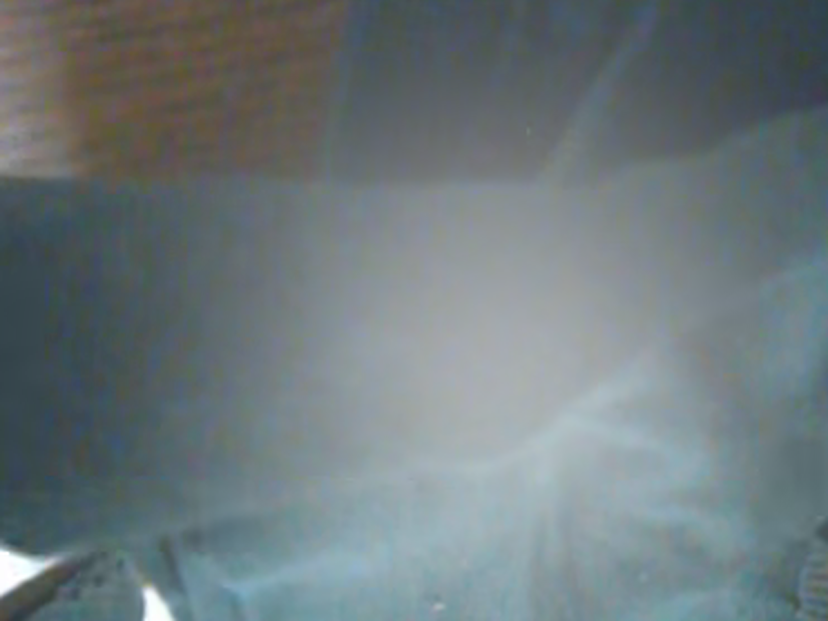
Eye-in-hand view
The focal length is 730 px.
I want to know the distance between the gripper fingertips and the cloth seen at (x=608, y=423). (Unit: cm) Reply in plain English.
Straight-line range from the fingertips to the cloth seen at (x=608, y=423): 2.6 centimetres.
